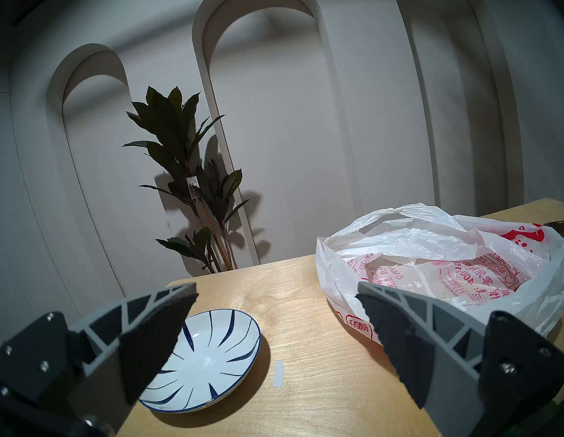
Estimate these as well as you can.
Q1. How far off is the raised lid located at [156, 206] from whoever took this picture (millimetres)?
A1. not in view

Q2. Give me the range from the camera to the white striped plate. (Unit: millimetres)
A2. 368

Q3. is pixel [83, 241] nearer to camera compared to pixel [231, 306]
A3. no

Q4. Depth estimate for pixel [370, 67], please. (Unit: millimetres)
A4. 1327

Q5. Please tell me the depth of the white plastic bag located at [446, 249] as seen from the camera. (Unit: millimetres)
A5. 433

